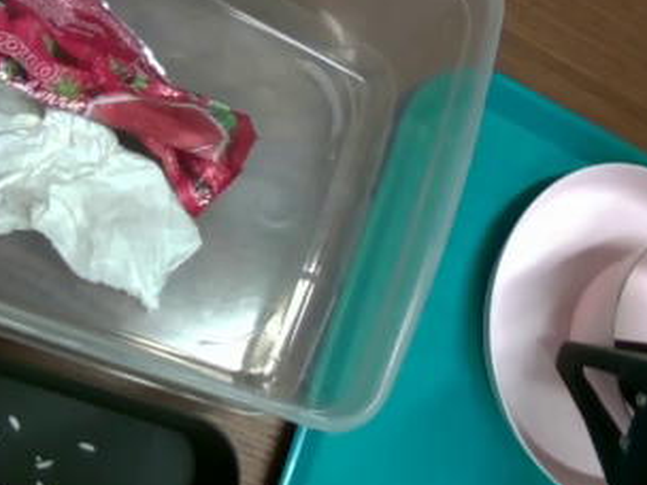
The distance between the lens and the surface at (186, 262) is 31 cm.
Measured from the camera, the surface at (618, 466) is 29 cm away.
The picture puts the surface at (135, 360) at a depth of 26 cm.
The camera sees the surface at (439, 179) at a depth of 25 cm.
The camera sees the surface at (352, 173) at a depth of 34 cm.
Taking depth into account, the surface at (9, 43) and the surface at (618, 466) are 30 cm apart.
The depth of the surface at (9, 43) is 26 cm.
